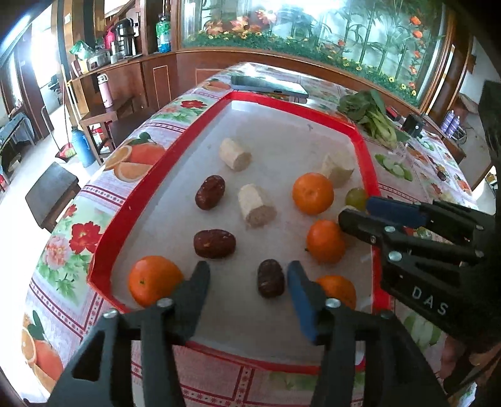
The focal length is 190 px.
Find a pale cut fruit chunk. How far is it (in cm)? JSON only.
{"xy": [258, 208], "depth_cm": 13.6}
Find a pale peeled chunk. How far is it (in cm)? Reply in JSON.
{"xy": [338, 166], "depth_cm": 17.1}
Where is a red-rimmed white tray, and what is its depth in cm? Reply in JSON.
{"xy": [287, 137], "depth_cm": 23.2}
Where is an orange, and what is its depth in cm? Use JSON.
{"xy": [312, 190], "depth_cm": 14.7}
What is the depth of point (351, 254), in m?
0.147
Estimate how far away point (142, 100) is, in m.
1.015
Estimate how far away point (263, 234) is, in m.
0.150
